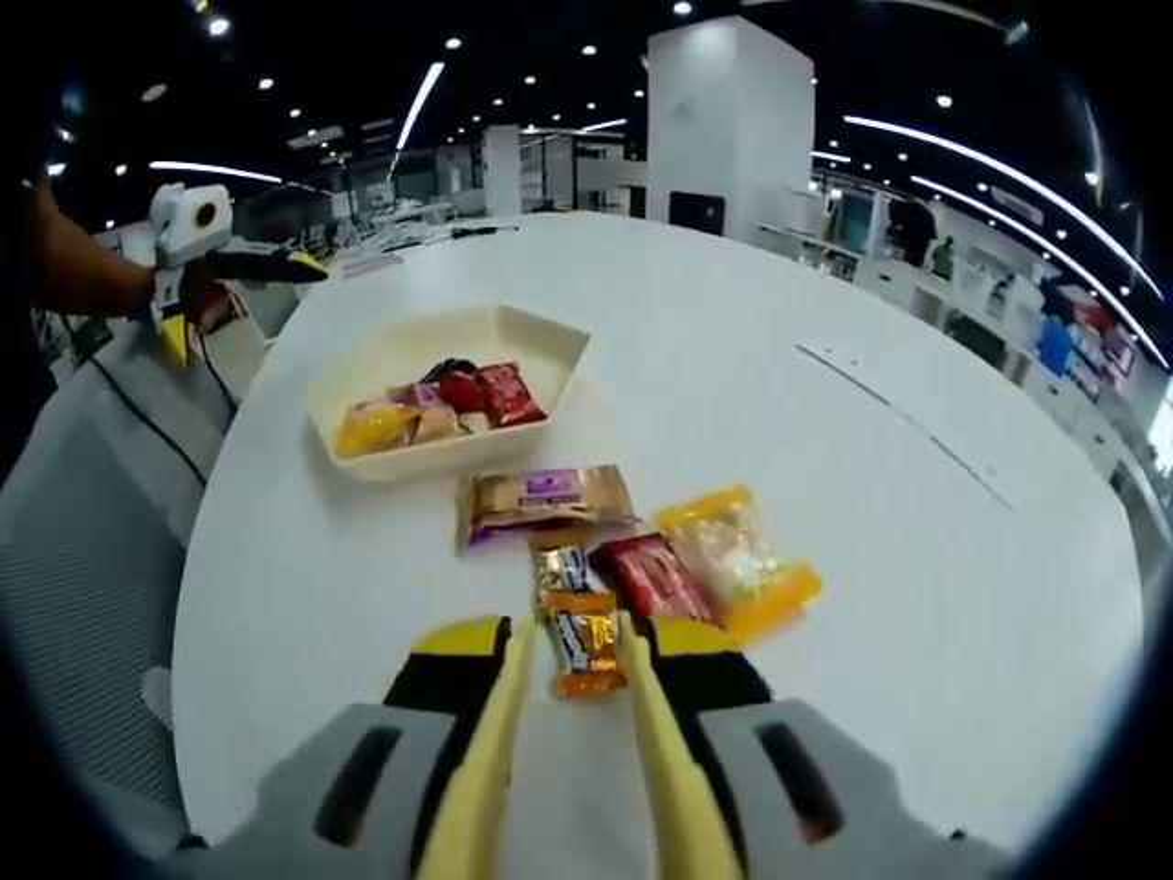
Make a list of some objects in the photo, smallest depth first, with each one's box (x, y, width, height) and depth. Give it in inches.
1. yellow clear snack packet: [654, 486, 167, 159]; 5.4 in
2. red snack packet: [588, 534, 129, 89]; 5.9 in
3. brown purple snack packet: [456, 466, 180, 80]; 6.8 in
4. yellow clear snack packet: [334, 400, 86, 58]; 7.5 in
5. red snack packet: [477, 361, 69, 66]; 9.2 in
6. red snack packet: [438, 372, 46, 42]; 9.5 in
7. cream plastic tray: [306, 306, 284, 176]; 11.9 in
8. white square pillar: [484, 125, 38, 91]; 201.2 in

